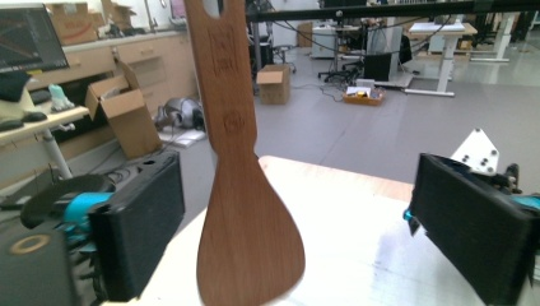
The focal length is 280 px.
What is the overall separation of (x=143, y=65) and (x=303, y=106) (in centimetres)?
166.9

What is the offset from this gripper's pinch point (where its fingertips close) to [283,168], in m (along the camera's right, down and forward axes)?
(0.026, 0.036, 0.646)

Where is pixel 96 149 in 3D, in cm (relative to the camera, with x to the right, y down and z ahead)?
(-152.6, -2.8, 240.8)

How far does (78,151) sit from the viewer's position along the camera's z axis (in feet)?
7.629

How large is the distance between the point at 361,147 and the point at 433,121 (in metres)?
0.866

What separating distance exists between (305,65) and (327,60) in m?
0.466

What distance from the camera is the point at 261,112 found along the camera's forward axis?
2952 millimetres

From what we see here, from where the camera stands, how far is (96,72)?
229.6 cm

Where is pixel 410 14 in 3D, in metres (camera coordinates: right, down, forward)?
(0.497, -0.489, 0.971)

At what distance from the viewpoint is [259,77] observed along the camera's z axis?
305.3cm

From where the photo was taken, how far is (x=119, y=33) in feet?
8.458

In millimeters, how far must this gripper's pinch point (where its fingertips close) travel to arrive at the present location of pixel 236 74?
54

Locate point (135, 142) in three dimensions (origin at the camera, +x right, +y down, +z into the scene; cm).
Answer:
(-106.1, -8.5, 217.2)

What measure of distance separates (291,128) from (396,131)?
90.2 centimetres

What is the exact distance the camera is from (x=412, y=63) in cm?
425.6

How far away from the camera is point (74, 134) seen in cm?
227.9

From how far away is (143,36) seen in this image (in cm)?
264.1

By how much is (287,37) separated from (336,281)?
487.5cm

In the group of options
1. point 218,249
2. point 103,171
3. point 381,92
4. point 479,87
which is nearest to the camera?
point 218,249

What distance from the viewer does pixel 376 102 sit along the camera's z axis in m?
2.876

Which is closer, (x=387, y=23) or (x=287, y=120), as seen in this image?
(x=287, y=120)

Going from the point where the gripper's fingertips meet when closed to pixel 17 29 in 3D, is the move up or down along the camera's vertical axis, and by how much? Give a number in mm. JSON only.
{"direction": "up", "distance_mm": 616}

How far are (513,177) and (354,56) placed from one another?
4468 mm

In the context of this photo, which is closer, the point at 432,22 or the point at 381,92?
the point at 381,92

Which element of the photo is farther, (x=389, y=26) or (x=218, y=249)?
(x=389, y=26)

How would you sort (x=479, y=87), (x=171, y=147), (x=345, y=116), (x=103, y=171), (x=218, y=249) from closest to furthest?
(x=218, y=249), (x=103, y=171), (x=171, y=147), (x=345, y=116), (x=479, y=87)

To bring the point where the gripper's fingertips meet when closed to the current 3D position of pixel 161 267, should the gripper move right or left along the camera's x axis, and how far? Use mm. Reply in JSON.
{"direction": "left", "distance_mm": 205}
